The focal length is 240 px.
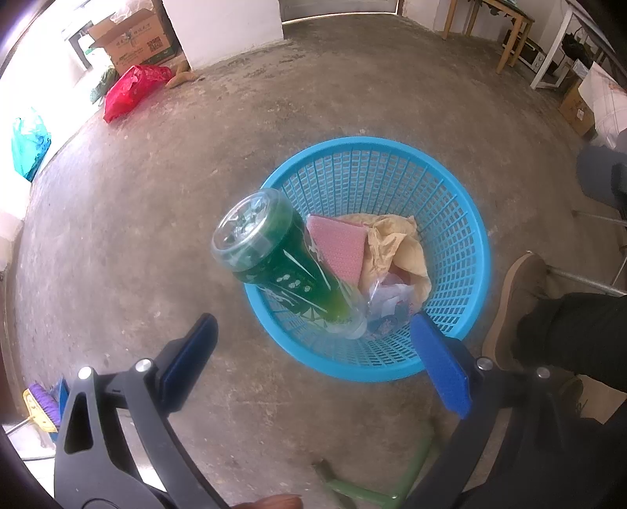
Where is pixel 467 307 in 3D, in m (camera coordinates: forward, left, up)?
(0.194, -0.147, -0.055)

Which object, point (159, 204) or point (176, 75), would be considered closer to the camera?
point (159, 204)

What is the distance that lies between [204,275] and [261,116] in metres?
0.413

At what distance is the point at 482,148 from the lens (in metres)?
0.493

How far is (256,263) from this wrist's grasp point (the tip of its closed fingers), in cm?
5.4

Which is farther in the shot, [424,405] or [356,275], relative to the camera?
[424,405]

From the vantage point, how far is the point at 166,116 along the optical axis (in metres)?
0.575

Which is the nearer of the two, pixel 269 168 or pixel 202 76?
pixel 269 168

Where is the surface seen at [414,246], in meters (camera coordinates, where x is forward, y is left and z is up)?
(0.281, -0.122, 0.005)

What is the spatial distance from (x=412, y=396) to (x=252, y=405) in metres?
0.283

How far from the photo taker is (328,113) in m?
0.531

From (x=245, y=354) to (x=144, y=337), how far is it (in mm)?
242

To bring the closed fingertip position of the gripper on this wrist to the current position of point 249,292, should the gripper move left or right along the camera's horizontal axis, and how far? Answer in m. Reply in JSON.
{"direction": "left", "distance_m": 0.058}

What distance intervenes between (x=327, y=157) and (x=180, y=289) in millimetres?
372

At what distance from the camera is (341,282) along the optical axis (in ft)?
0.761

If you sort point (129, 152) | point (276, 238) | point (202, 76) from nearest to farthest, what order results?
1. point (276, 238)
2. point (129, 152)
3. point (202, 76)

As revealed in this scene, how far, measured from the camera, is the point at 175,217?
1.526ft

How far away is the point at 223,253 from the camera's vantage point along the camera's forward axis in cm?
15.7

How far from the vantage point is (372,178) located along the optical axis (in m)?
0.295

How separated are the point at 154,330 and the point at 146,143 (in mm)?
543

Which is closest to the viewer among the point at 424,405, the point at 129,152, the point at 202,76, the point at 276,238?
the point at 276,238

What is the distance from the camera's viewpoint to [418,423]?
32.6 centimetres

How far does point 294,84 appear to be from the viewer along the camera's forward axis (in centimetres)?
57.6

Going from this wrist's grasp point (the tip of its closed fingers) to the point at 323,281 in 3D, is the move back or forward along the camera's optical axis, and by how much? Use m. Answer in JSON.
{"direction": "forward", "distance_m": 0.066}

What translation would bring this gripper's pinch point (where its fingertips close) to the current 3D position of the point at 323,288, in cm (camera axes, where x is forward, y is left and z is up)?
(6.8, -0.7, 0.3)

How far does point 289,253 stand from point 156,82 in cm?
98.2

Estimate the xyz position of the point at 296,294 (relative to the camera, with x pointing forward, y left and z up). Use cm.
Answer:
(18.6, 1.4, -3.4)
